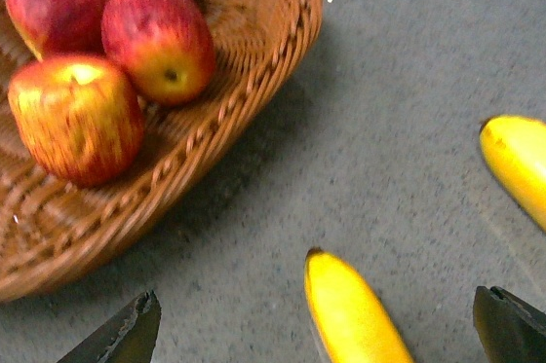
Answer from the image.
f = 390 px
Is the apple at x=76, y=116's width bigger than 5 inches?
no
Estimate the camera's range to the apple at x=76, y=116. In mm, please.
197
